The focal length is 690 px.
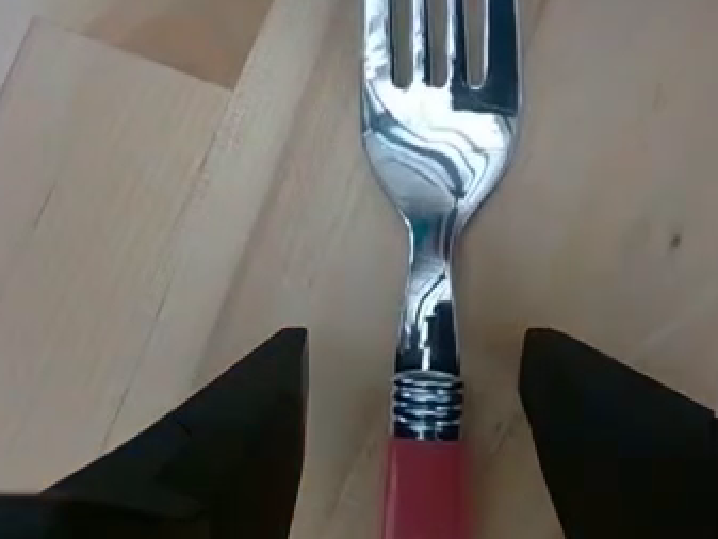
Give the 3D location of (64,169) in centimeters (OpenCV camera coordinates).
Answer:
(-5.1, -1.7, 11.8)

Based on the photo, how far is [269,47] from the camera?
0.365ft

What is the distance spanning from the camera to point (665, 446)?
0.07 m

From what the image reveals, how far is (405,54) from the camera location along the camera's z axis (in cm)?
9.9

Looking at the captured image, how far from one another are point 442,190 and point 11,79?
80mm

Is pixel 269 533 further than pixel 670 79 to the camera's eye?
No

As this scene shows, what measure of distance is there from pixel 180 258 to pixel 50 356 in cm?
2.9

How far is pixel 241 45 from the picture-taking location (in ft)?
0.37

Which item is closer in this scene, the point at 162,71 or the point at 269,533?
the point at 269,533

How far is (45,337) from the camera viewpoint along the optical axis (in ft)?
0.39

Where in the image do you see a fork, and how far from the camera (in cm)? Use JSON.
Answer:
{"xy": [442, 165], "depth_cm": 9.7}

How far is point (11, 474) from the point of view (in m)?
0.12

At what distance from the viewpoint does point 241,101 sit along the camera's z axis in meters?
0.11

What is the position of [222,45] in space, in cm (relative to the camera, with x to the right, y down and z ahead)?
(-2.3, -3.7, 11.3)

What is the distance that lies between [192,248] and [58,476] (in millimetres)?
45

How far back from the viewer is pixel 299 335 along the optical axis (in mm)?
101
